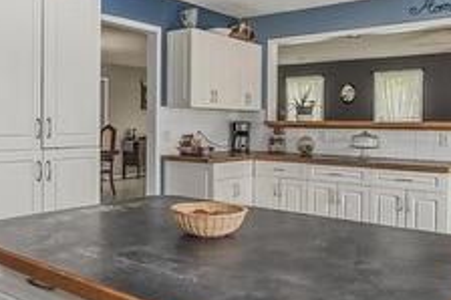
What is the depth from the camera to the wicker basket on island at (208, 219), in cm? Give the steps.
Edges: (171, 211), (248, 211)
Actual size across the line of sight ≈ 23.8 cm
Size in pixels = 248 - 171 = 77 px
Focal length ≈ 470 px
Distance from the camera = focal length · actual size / size in pixels = 470 · 23.8 / 77 = 145.3 cm
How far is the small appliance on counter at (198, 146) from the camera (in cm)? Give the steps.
Edges: (177, 146), (215, 146)
Actual size across the line of sight ≈ 37.6 cm
Size in pixels = 215 - 177 = 38 px
Distance from the camera = focal length · actual size / size in pixels = 470 · 37.6 / 38 = 465.1 cm
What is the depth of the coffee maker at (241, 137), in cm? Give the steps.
Edges: (240, 120), (239, 154)
Actual size across the line of sight ≈ 37.3 cm
Size in pixels = √((240 - 239)² + (154 - 120)²) = 34 px
Distance from the camera = focal length · actual size / size in pixels = 470 · 37.3 / 34 = 515.6 cm
